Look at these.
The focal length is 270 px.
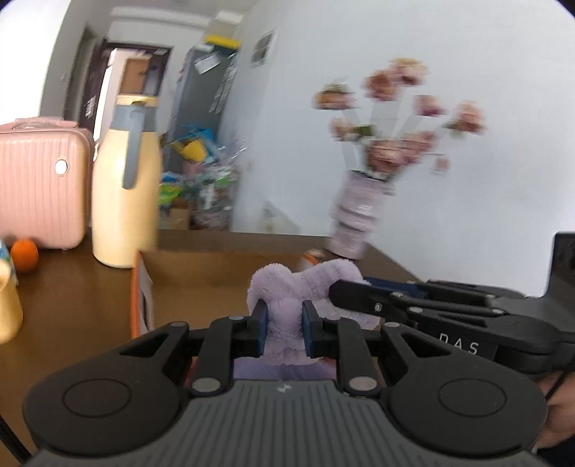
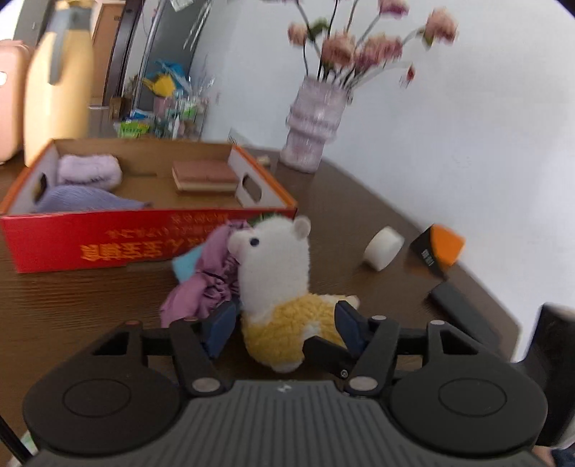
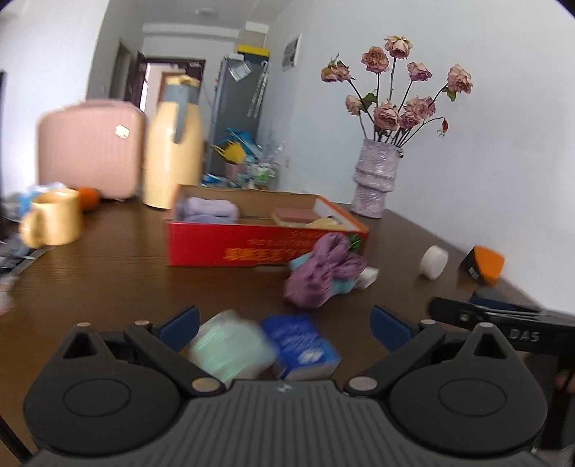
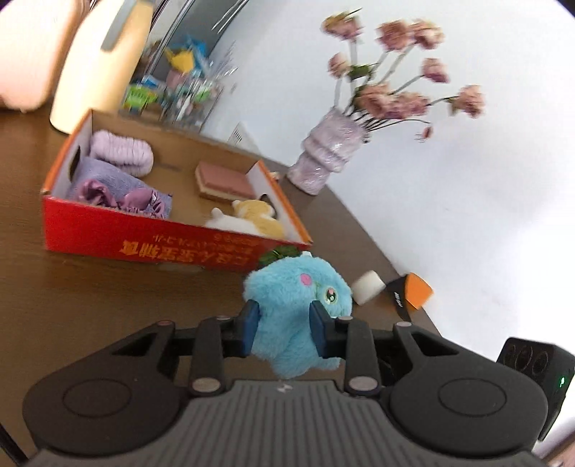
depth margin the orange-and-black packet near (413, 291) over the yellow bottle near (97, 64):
12.7 inches
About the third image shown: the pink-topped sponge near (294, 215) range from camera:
22.9 inches
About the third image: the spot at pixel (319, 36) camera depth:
61.4 inches
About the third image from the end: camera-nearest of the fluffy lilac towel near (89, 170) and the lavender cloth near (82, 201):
the lavender cloth
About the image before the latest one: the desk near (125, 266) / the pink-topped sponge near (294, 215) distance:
14.2 inches
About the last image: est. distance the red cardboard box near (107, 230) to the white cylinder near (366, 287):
15.2 inches
